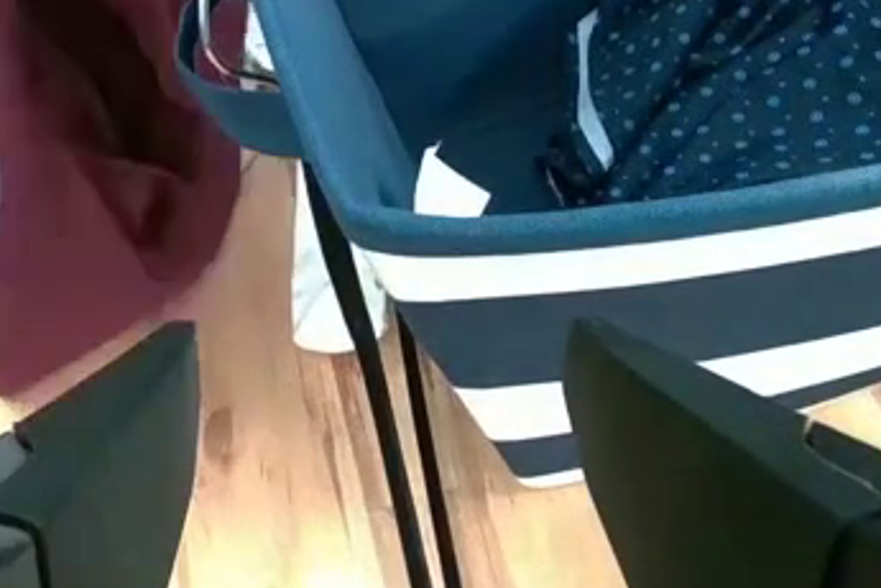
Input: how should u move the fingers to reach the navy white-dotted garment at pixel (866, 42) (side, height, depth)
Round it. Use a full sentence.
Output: The end effector reaches the navy white-dotted garment at pixel (866, 42) with its fingertips after moving 0.22m right, 0.00m up and 0.25m forward.
